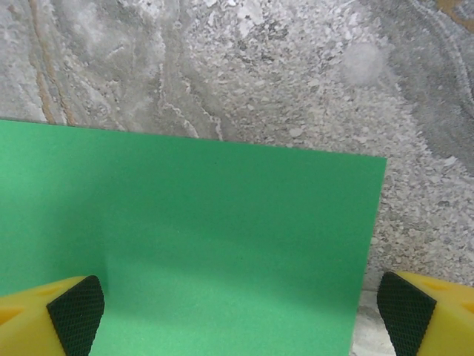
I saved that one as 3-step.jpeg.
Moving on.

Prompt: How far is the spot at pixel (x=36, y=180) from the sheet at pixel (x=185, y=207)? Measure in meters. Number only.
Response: 0.050

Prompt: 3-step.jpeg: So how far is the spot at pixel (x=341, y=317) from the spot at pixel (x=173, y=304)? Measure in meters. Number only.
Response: 0.057

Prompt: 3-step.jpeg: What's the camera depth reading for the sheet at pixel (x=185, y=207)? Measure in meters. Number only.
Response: 0.093

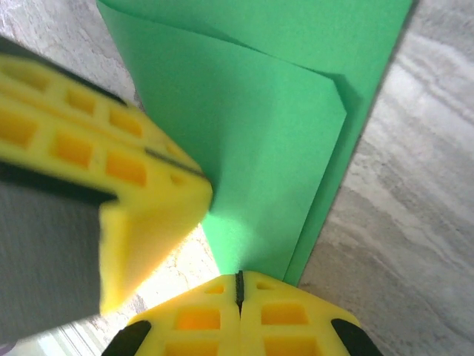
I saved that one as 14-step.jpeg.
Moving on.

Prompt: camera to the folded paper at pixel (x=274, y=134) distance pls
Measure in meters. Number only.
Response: 0.070

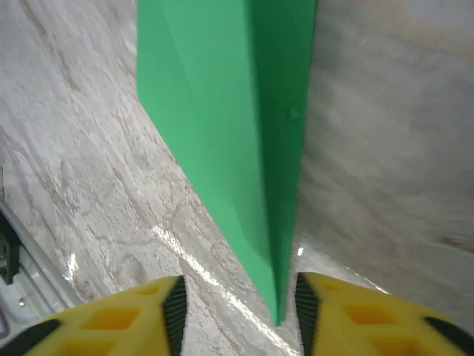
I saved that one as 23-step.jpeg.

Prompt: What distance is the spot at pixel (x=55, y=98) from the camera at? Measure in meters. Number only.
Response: 0.211

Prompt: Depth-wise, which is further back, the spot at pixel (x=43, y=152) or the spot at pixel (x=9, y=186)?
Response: spot at pixel (x=9, y=186)

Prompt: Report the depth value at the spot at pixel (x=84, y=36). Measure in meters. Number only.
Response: 0.177

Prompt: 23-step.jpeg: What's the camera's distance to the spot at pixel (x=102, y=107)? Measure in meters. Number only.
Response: 0.177

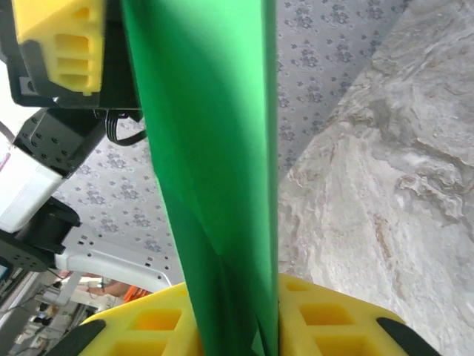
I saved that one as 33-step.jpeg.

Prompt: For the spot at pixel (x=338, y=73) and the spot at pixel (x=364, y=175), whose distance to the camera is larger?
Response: spot at pixel (x=338, y=73)

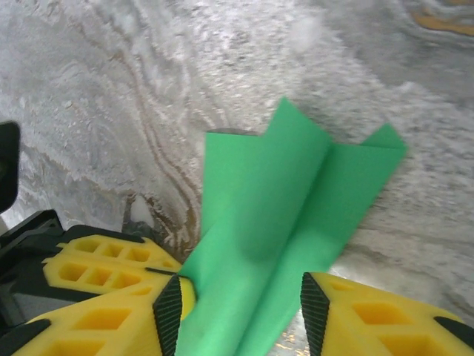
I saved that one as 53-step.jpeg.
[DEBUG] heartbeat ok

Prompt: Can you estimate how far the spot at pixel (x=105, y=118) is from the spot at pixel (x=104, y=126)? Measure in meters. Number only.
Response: 0.005

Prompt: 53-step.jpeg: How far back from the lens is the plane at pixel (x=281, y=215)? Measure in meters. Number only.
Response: 0.106

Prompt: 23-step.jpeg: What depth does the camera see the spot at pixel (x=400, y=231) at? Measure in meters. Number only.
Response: 0.092

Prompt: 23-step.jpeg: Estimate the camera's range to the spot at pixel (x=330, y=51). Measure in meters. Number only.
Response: 0.096

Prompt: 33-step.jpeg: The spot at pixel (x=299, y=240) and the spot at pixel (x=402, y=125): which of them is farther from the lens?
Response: spot at pixel (x=299, y=240)

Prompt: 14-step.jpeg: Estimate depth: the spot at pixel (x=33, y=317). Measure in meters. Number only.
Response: 0.063

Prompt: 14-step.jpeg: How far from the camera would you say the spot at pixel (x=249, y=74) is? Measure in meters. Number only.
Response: 0.069

